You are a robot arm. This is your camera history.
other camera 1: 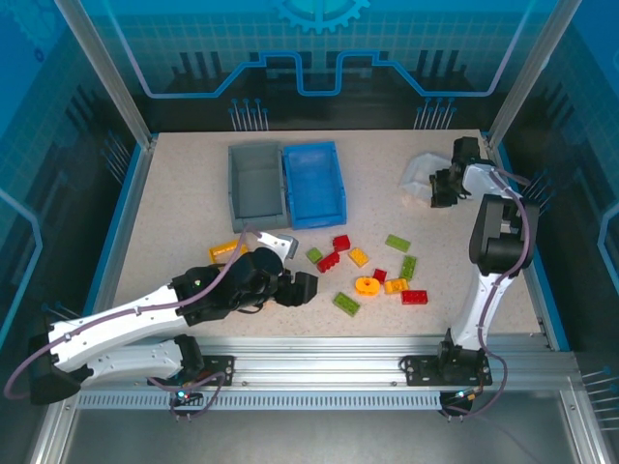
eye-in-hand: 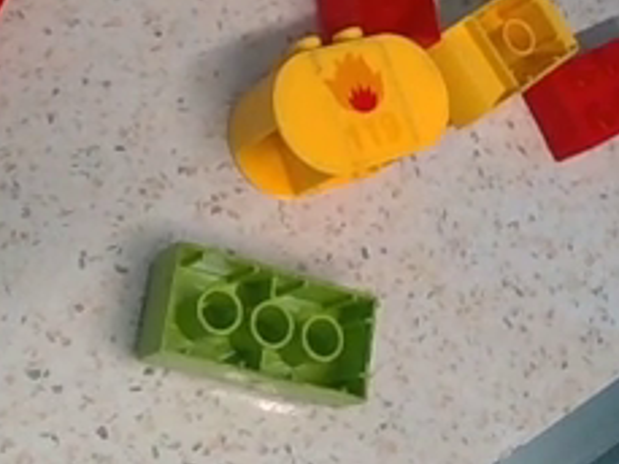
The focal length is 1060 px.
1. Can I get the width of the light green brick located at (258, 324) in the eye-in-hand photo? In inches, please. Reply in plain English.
roughly 1.4 in
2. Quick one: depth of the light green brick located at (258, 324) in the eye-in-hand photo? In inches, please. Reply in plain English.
Depth: 11.9 in.
